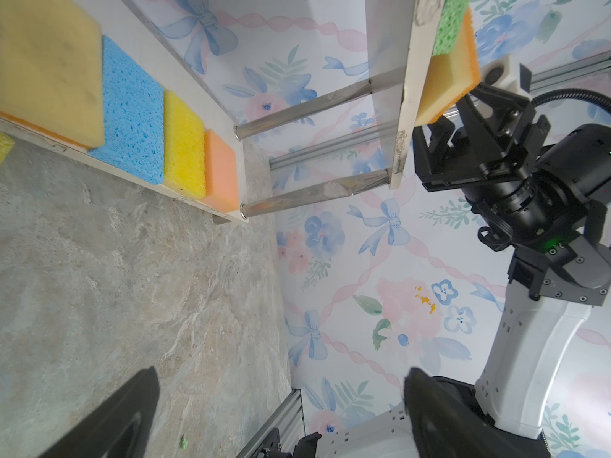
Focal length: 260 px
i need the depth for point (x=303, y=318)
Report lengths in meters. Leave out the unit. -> 0.843
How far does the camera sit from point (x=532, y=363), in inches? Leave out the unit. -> 13.1
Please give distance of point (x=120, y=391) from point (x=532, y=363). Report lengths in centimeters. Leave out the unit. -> 43.2
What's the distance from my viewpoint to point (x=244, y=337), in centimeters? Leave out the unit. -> 53.7
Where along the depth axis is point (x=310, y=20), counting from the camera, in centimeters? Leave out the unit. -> 51.9
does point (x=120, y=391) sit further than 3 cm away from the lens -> yes
